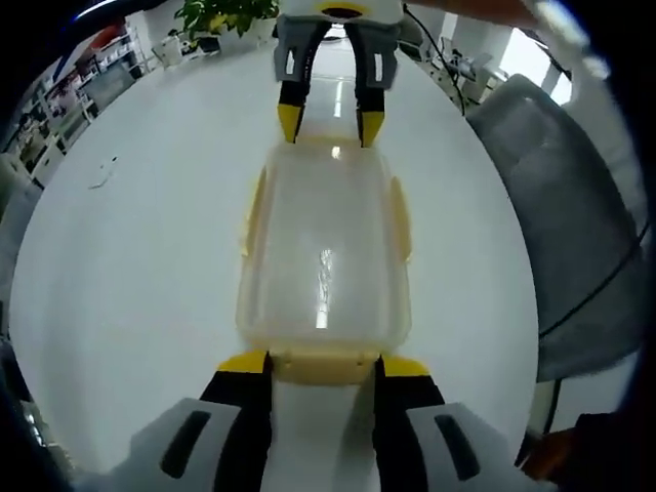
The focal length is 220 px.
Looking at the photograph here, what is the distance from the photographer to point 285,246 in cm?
14.9

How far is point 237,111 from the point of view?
237 millimetres

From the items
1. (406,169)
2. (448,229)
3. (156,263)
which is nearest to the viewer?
(156,263)

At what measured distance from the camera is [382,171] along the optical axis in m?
0.185

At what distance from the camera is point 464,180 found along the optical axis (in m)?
0.203

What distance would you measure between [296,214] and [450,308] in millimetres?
140

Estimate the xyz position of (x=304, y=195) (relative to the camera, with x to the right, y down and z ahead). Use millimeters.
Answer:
(-16, -47, 168)

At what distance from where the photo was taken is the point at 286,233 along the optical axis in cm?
15.3

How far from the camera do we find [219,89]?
0.278m

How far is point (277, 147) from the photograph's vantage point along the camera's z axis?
0.200m

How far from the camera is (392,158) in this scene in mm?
205

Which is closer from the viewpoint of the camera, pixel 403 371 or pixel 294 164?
pixel 403 371

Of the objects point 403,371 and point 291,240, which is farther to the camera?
point 291,240

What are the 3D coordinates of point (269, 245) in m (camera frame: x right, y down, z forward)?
(-0.039, -0.006, 0.149)

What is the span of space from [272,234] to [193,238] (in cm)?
7.2

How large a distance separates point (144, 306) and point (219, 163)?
0.157 meters

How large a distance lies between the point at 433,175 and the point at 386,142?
0.064 m

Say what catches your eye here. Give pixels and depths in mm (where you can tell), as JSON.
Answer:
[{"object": "clear plastic container", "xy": [326, 256]}, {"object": "pale yellow end latch", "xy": [323, 364], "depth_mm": 111}, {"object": "white round table", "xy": [133, 265]}, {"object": "grey chair", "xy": [573, 237]}, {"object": "green plant", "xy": [224, 15]}]
